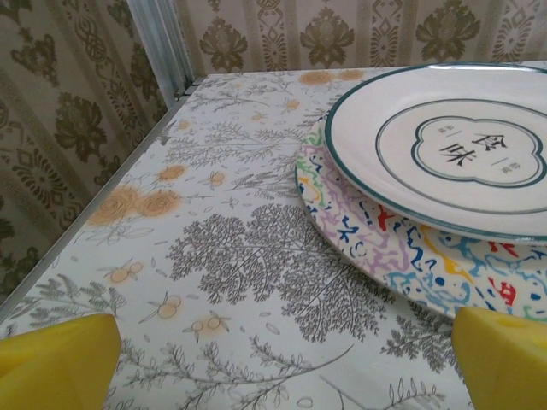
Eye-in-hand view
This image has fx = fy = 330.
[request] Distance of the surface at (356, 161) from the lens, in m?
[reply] 0.218m
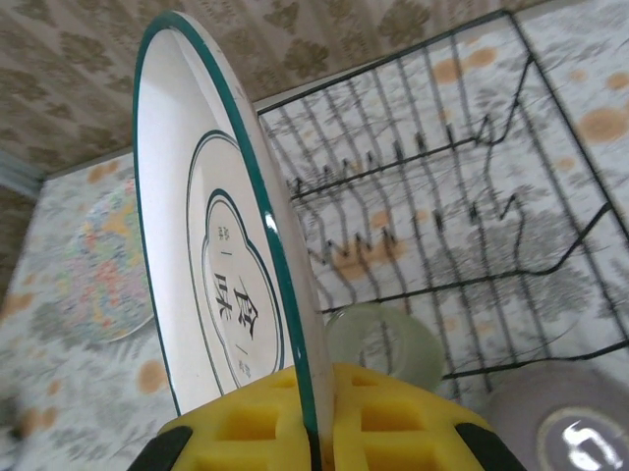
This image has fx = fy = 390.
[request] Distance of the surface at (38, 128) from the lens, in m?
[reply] 0.677m
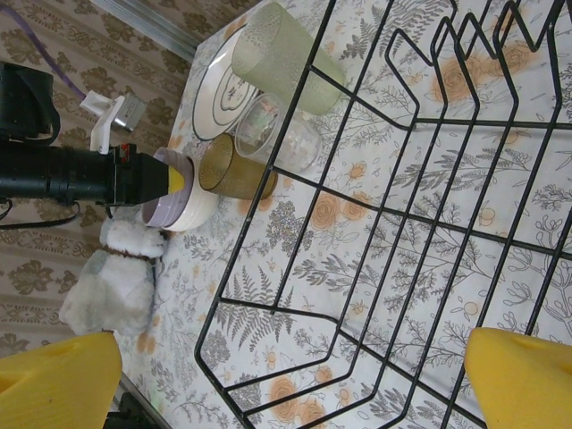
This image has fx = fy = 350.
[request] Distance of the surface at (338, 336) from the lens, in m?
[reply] 0.319m
